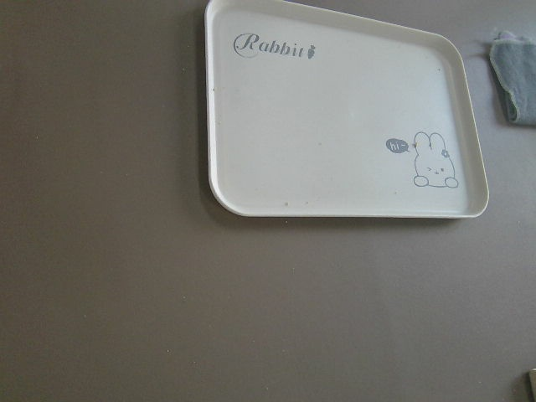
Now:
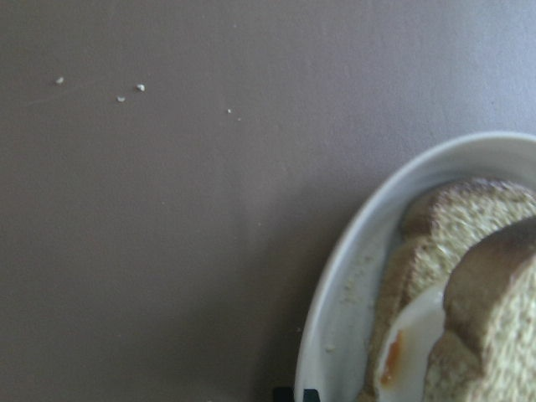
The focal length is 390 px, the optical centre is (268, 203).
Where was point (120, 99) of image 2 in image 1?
out of view
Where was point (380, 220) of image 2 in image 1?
out of view
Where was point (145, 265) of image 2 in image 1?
out of view
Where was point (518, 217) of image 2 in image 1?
out of view
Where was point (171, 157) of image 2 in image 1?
out of view
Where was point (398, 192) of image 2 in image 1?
out of view
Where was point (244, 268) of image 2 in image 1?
out of view
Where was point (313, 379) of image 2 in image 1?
out of view
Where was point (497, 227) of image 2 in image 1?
out of view
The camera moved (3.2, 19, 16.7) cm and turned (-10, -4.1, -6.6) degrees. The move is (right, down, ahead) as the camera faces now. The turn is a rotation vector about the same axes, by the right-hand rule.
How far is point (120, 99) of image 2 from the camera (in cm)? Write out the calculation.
Same point in image 1: out of view, so can't triangulate
Depth by eye ≈ 14.8 cm
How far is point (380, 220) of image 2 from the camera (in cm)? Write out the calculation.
Same point in image 1: out of view, so can't triangulate
Depth by eye ≈ 17.1 cm
